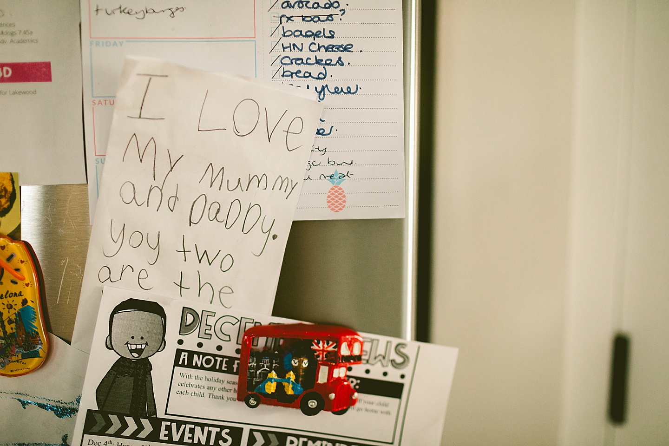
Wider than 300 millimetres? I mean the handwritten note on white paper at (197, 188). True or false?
False.

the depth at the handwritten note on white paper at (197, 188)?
Estimated at 27.2 centimetres.

